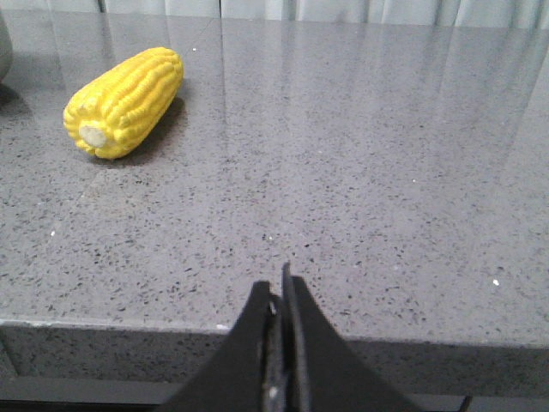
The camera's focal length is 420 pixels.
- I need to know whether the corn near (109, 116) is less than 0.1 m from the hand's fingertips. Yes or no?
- No
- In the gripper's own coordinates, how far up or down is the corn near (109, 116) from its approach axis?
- Up: 0.023 m
